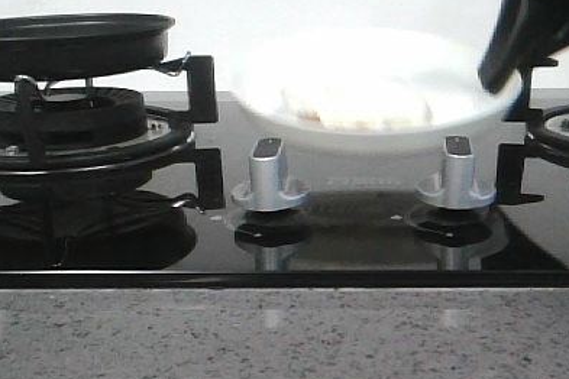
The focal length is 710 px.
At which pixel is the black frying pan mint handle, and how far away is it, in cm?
(70, 45), 43.4 cm
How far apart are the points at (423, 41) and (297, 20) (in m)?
0.28
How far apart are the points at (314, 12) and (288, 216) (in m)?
0.47
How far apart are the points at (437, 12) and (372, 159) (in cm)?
17.1
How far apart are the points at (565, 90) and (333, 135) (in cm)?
48.3
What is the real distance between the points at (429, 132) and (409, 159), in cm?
43.0
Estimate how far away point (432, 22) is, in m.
0.76
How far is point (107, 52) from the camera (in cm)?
44.9
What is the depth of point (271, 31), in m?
0.77
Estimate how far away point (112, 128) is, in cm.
49.2
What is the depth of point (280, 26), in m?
0.77
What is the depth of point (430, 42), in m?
0.52
